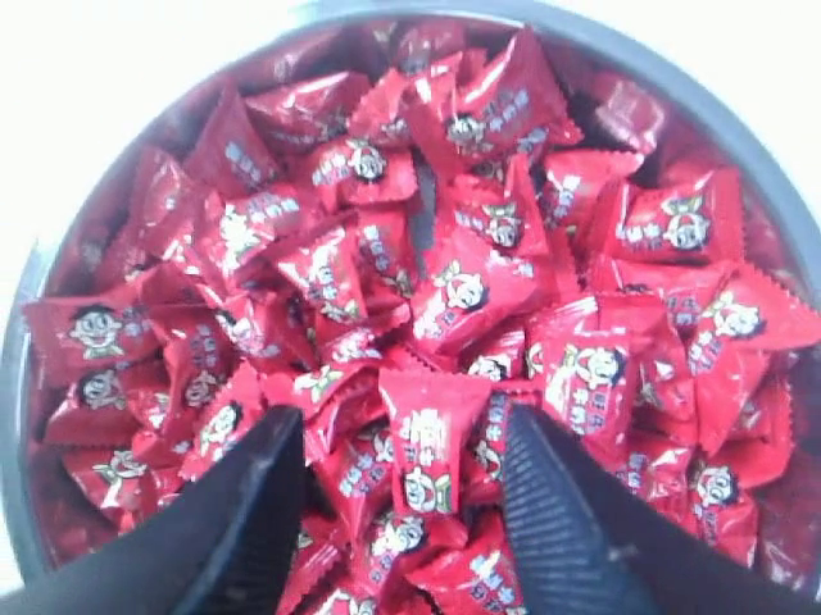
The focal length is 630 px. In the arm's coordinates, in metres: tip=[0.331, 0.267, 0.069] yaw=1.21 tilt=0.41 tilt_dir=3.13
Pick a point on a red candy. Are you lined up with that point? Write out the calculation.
Red candy: at (434, 406)
Spot straight below the gripper: (430, 405)
Gap right in the picture ≈ 0.001 m
Gap up in the picture ≈ -0.001 m
Picture right, in the arm's axes = (cos(yaw), sin(yaw)) = (cos(1.21), sin(1.21)) = (0.353, 0.936)
Picture up, in the arm's axes = (-sin(yaw), cos(yaw)) = (-0.936, 0.353)
Move = gap right × picture right + gap up × picture up = 0.001 × (0.353, 0.936) + (-0.001) × (-0.936, 0.353) = (0.001, 0.001) m
New position = tip + move = (0.331, 0.267) + (0.001, 0.001) = (0.332, 0.268) m
Length of the move = √(0.001² + 0.001²) = 0.001 m
Lined up (within 0.02 m)? 0.001 < 0.02, so yes
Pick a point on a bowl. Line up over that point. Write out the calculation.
Bowl: at (657, 103)
Spot straight below the gripper: (430, 405)
Gap right in the picture ≈ 0.061 m
Gap up in the picture ≈ 0.083 m
Picture right, in the arm's axes = (cos(yaw), sin(yaw)) = (cos(1.21), sin(1.21)) = (0.353, 0.936)
Picture up, in the arm's axes = (-sin(yaw), cos(yaw)) = (-0.936, 0.353)
Move = gap right × picture right + gap up × picture up = 0.061 × (0.353, 0.936) + 0.083 × (-0.936, 0.353) = (-0.056, 0.086) m
New position = tip + move = (0.331, 0.267) + (-0.056, 0.086) = (0.275, 0.353) m
Length of the move = √((-0.056)² + 0.086²) = 0.103 m
Lined up to begin with (within 0.02 m)? 0.103 ≥ 0.02, so no
